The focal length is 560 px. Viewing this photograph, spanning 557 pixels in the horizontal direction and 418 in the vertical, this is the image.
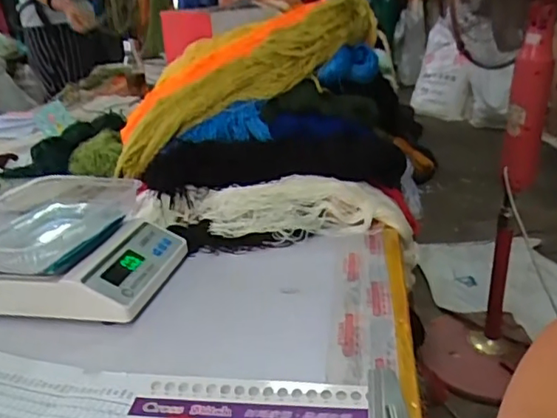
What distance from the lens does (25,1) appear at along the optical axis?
2126 mm

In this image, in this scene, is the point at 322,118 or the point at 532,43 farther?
the point at 532,43

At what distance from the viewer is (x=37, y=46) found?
7.716 ft

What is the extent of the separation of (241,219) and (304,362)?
243 mm

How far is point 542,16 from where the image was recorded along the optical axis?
3.920 feet

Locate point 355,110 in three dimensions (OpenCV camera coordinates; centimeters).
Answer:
(14.0, -17.9, 101.8)

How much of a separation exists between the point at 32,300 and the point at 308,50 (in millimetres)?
627

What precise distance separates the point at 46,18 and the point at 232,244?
1.67m

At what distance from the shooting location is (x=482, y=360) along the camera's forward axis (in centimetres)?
155.2

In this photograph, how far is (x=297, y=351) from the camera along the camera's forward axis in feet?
2.44

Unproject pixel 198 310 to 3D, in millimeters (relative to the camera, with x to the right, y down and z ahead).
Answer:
(-107, 136, 748)

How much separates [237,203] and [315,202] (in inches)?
4.83

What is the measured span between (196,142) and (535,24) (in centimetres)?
77.1

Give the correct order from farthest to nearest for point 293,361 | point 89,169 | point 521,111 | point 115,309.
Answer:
point 521,111 → point 89,169 → point 293,361 → point 115,309

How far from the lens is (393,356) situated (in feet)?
1.87

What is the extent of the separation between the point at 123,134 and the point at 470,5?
78.8 cm

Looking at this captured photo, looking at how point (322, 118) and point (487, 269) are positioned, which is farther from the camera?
point (487, 269)

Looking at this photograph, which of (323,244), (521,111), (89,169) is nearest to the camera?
(323,244)

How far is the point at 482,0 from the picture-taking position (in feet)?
4.03

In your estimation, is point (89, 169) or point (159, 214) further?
point (89, 169)

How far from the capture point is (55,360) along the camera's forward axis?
60.0 centimetres

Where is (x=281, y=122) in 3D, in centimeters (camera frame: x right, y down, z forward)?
(0.6, -15.3, 99.5)

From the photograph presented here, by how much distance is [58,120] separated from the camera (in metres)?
1.53
